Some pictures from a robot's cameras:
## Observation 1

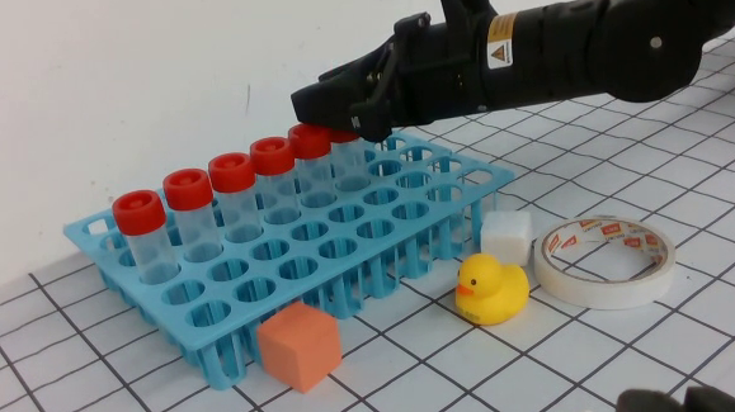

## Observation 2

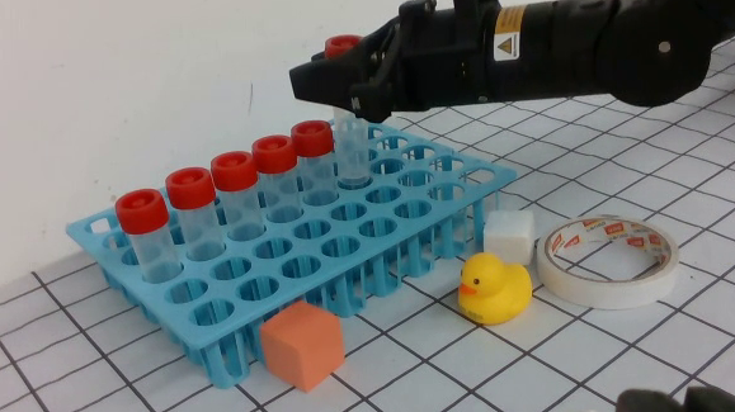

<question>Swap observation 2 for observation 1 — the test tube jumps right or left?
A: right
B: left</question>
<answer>B: left</answer>
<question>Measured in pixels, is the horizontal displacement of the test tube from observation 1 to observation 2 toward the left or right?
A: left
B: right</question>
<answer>B: right</answer>
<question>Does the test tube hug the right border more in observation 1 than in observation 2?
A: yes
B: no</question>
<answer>B: no</answer>
